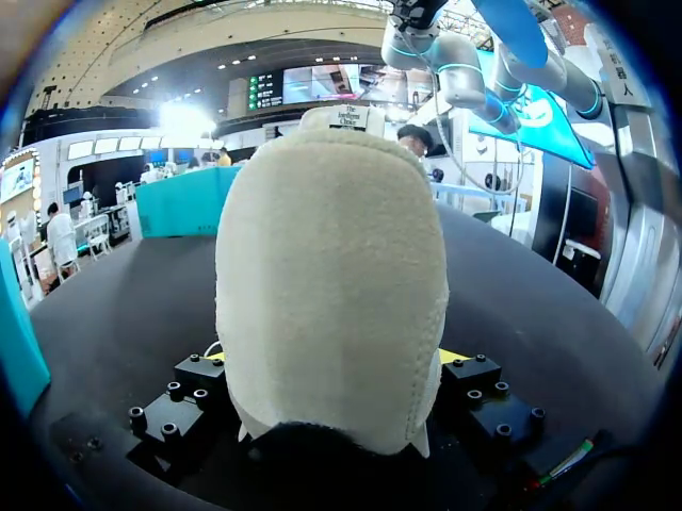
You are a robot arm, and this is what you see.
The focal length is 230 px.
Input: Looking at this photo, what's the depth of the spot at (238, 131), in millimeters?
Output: 5145
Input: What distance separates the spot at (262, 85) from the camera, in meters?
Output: 4.572
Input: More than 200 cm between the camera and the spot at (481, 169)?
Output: Yes.
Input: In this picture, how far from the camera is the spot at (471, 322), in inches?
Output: 6.7
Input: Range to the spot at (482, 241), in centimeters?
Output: 39.6
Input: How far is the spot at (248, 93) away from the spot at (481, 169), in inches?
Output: 242.6
